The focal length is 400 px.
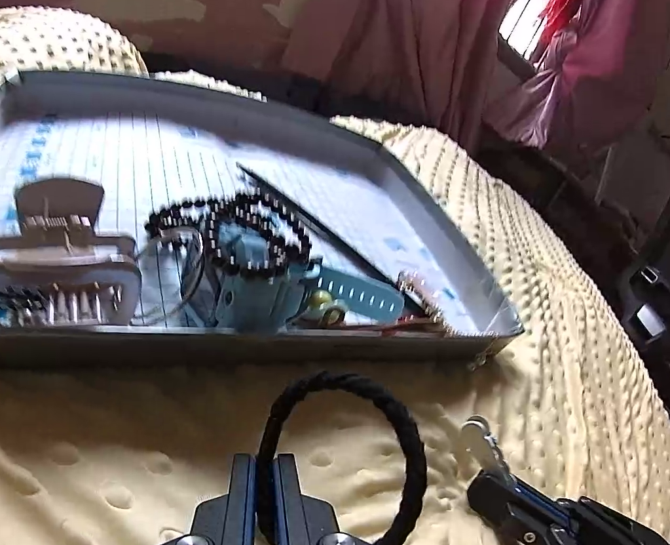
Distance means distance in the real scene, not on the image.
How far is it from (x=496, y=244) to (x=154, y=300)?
0.376 m

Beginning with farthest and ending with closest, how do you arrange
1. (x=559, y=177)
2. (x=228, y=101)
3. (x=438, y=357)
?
(x=559, y=177) > (x=228, y=101) > (x=438, y=357)

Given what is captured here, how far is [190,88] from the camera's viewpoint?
296mm

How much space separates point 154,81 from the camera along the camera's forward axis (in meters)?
0.277

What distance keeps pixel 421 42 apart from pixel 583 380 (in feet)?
3.478

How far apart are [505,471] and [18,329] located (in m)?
0.196

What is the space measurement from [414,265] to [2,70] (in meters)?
0.377

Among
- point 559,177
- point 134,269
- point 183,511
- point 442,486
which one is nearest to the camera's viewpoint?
point 183,511

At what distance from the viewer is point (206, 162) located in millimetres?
264

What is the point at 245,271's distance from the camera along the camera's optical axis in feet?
0.422

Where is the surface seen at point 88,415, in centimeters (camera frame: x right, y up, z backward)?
(-7.6, -4.2, -10.2)

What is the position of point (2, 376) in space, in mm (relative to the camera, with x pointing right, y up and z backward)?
(-105, -28, -93)

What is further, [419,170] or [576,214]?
[576,214]

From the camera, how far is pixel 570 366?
0.316 m

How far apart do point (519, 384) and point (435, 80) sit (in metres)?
1.101

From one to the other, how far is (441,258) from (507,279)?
0.312 feet

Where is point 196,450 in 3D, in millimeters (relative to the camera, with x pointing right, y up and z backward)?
(-43, -55, -113)

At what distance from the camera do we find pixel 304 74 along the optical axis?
1.023 m

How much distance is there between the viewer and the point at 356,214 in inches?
12.57

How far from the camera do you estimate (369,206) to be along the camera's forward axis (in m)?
0.348

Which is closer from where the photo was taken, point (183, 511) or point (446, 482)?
point (183, 511)

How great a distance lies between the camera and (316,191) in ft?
1.031

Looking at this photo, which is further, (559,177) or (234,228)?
(559,177)
